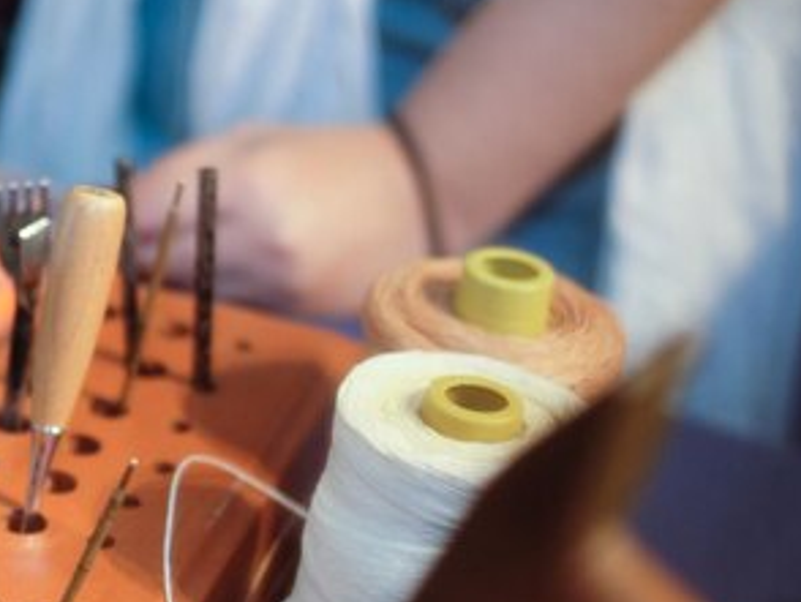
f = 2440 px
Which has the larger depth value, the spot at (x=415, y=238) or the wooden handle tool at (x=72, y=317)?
The spot at (x=415, y=238)
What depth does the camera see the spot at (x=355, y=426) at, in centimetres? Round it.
76cm
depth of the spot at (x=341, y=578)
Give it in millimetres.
773mm
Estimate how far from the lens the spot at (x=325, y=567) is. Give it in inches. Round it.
31in
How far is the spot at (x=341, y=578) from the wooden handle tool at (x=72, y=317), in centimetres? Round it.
13cm
